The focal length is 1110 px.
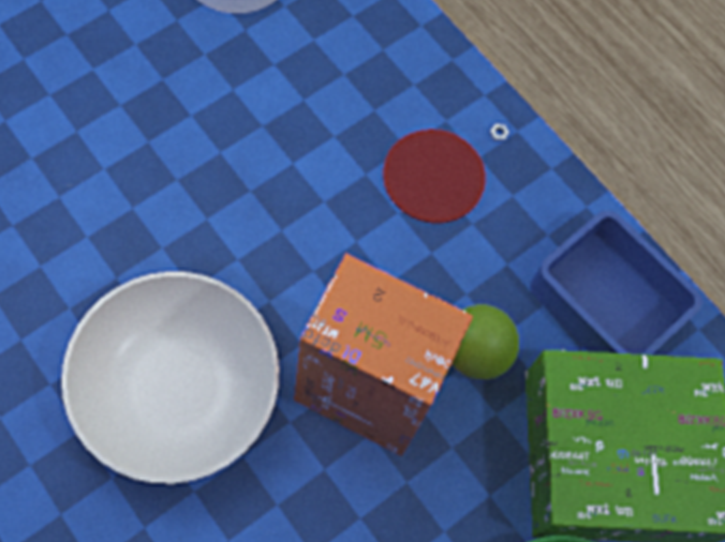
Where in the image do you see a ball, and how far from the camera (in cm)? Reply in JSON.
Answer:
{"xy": [487, 343], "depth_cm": 82.8}

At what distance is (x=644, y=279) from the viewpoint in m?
0.913

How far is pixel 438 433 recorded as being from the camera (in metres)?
0.858

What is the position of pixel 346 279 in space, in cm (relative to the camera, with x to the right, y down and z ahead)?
(-1.1, 0.5, 72.3)

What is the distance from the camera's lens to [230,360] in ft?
2.812

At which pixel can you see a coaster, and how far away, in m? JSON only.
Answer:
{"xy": [434, 176], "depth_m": 0.929}

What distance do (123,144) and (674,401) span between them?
0.479 metres

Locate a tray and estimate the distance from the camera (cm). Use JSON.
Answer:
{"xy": [614, 290], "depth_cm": 90.8}

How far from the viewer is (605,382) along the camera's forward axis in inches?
32.11

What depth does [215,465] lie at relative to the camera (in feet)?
2.615

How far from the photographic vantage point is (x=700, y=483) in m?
0.796

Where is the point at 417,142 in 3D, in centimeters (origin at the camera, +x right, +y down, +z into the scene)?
(4.6, -10.9, 93.9)

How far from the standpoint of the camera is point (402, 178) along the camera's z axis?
92.6 centimetres

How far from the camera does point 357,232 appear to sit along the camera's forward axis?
0.910 m
